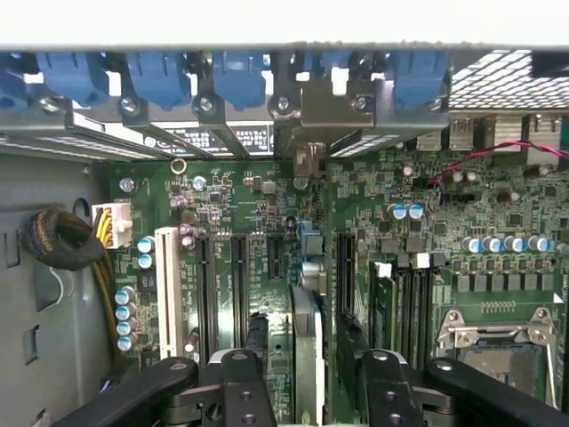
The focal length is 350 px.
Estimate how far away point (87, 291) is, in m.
0.190
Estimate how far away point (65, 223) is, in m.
0.154
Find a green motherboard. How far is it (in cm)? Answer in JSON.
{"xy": [267, 213], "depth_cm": 20.4}
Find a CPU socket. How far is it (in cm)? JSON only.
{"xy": [498, 346], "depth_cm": 21.3}
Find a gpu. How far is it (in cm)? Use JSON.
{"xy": [307, 355], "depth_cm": 13.8}
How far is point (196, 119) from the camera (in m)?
0.096
